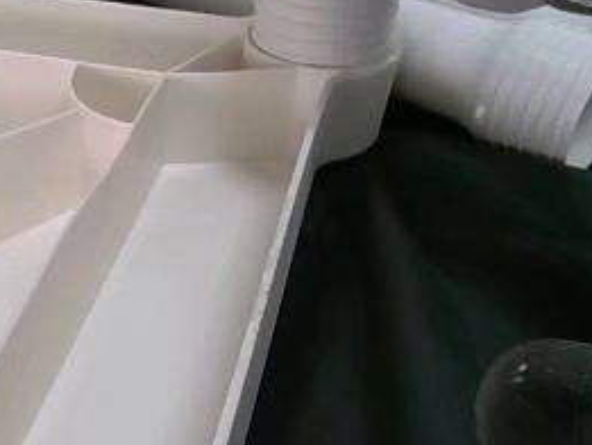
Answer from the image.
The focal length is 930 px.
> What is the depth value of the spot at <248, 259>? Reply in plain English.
The range from the camera to the spot at <248, 259> is 257 mm.
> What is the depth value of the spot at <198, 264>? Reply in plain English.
The range from the camera to the spot at <198, 264> is 254 mm.
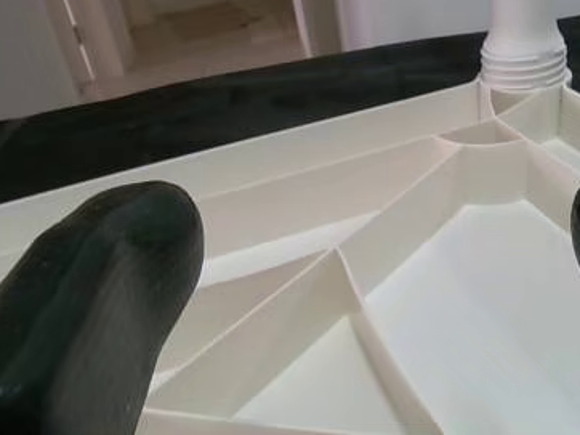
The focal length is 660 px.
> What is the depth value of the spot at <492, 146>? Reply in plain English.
The range from the camera to the spot at <492, 146> is 319 mm.
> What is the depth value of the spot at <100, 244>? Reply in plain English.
The range from the camera to the spot at <100, 244> is 75 mm.
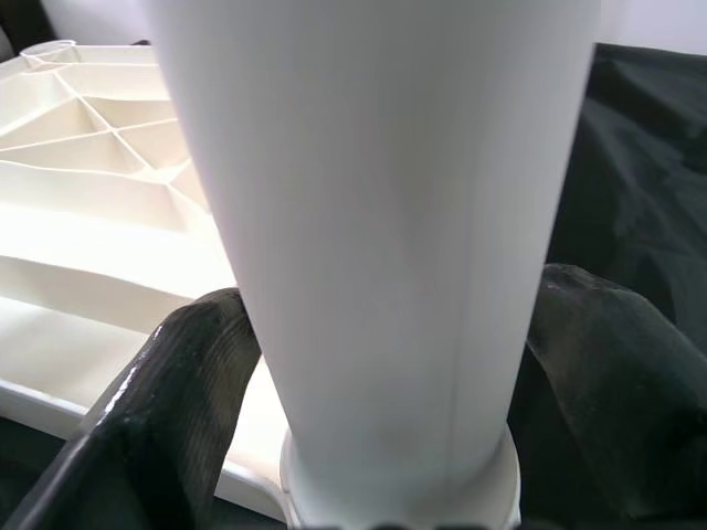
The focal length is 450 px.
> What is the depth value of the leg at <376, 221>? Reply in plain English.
The range from the camera to the leg at <376, 221> is 53 mm.
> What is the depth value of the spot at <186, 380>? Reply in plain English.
The range from the camera to the spot at <186, 380> is 62 mm.
